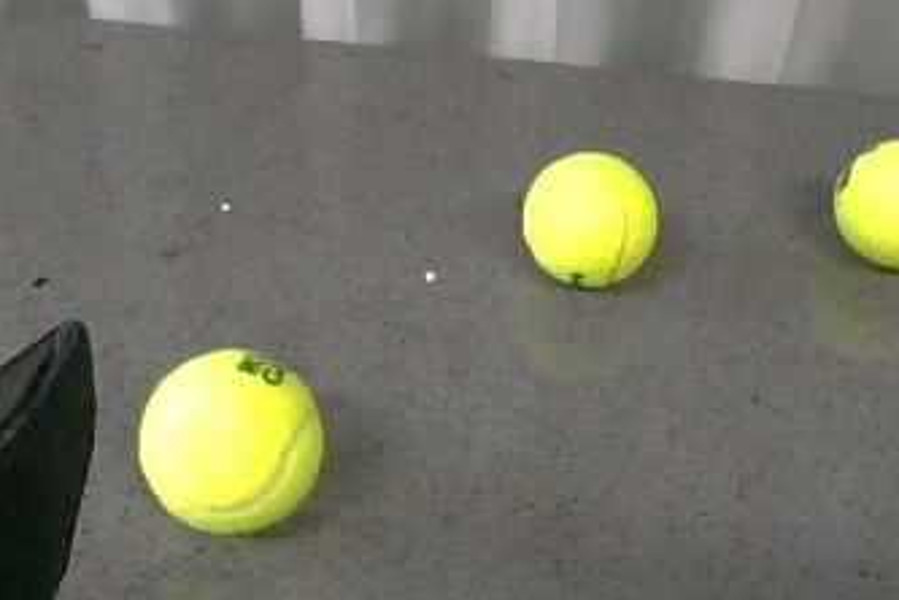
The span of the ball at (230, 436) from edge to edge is 7 cm.
